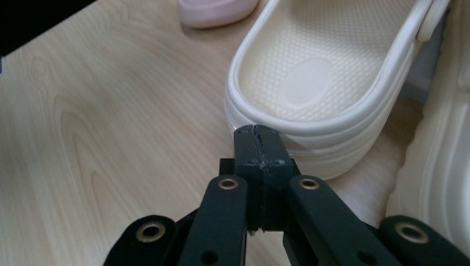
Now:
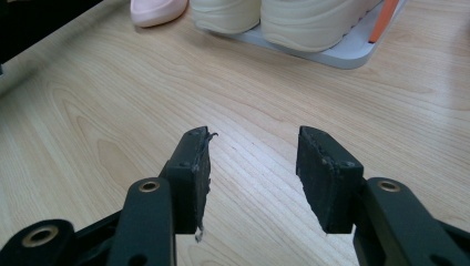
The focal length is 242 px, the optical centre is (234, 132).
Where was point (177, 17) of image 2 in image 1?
[245, 17]
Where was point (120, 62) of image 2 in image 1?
[158, 83]
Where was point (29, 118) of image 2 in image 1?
[25, 157]
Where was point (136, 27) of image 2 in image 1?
[184, 26]
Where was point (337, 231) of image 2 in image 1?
on the gripper
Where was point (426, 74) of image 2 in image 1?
out of view
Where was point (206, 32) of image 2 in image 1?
hidden
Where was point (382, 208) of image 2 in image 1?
on the gripper
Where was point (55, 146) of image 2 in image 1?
[57, 225]
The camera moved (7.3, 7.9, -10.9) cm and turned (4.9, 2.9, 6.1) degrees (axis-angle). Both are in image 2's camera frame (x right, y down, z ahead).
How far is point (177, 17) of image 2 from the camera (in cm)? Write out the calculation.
Match in image 1: (245, 17)
Lens distortion: small
With the camera's turn undone = (245, 17) rotated by (-4.9, -2.9, -6.1) degrees = (222, 42)
Parallax in x = 222 - 177 = 45 px
Pixels from centre = 222 - 234 = -12 px
Depth = (focal length * move right - pixels from centre * move ahead) / parallax = (242 * 7.3 - (-12) * (-10.9)) / 45 = (1766.6 - 130.8) / 45 = 1635.8 / 45 = 36.4 cm
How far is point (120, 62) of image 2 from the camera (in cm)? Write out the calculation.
Match in image 1: (158, 83)
Lens distortion: small
With the camera's turn undone = (158, 83) rotated by (-4.9, -2.9, -6.1) degrees = (142, 113)
Parallax in y = 113 - 62 = 51 px
Pixels from centre = 113 - 132 = -19 px
Depth = (focal length * move down - pixels from centre * move ahead) / parallax = (242 * 7.9 - (-19) * (-10.9)) / 51 = (1911.8 - 207.1) / 51 = 1704.7 / 51 = 33.4 cm
